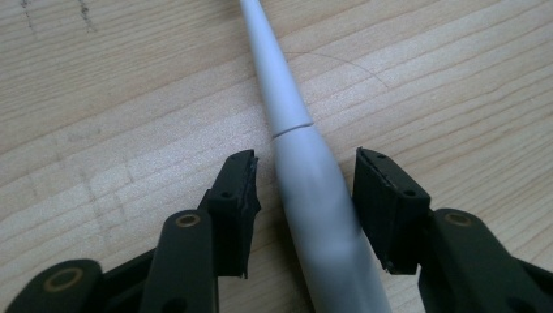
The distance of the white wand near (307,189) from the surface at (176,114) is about 6.0 cm.
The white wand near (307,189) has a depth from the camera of 9.2 cm.
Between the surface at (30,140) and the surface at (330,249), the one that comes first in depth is the surface at (330,249).
